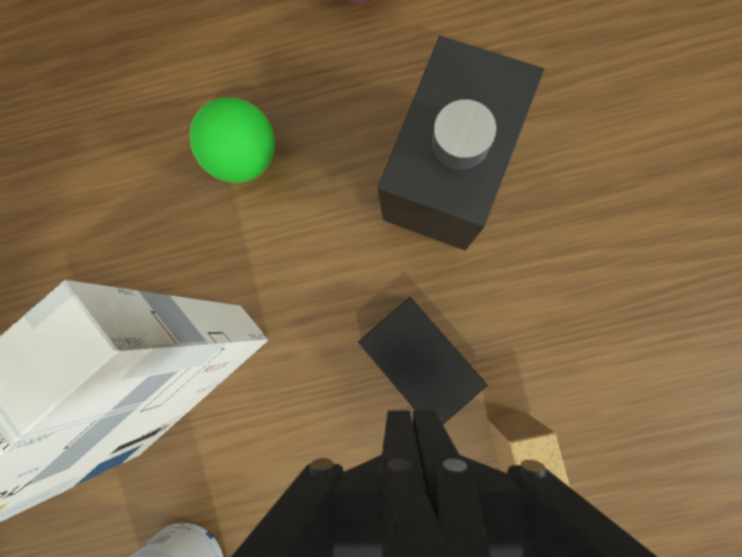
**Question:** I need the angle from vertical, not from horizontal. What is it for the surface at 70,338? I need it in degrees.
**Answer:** 90 deg

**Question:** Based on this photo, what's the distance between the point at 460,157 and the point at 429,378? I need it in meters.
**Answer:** 0.12m

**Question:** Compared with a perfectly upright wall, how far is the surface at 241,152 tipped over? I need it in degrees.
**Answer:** 40 deg

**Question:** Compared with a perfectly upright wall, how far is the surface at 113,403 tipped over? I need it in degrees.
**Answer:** 0 deg

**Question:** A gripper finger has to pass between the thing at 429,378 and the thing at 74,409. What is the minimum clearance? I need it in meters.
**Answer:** 0.06m

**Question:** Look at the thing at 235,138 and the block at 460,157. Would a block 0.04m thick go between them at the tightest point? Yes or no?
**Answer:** yes

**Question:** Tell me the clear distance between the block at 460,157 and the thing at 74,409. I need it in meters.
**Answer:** 0.11m

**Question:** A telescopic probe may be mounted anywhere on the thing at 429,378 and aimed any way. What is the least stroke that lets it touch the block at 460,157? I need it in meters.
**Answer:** 0.04m

